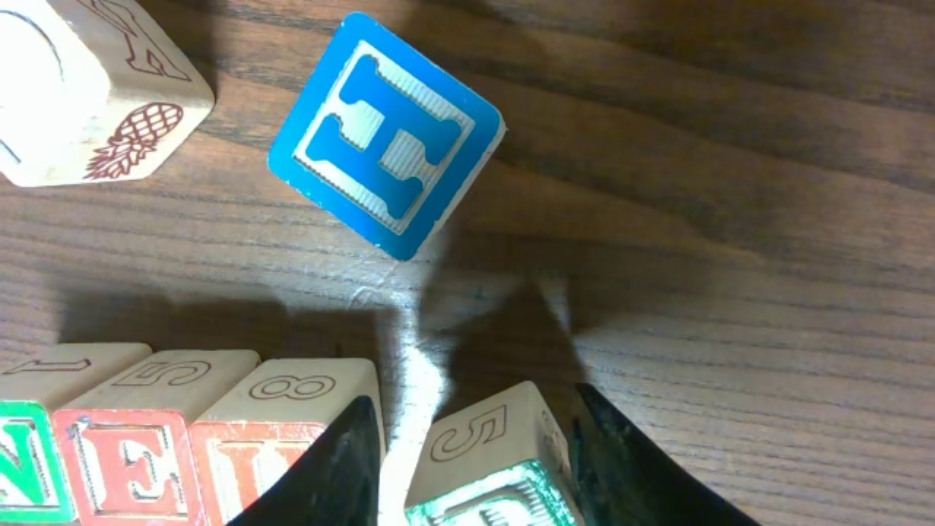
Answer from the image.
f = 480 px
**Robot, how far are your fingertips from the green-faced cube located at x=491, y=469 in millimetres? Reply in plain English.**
Something like 12 millimetres.

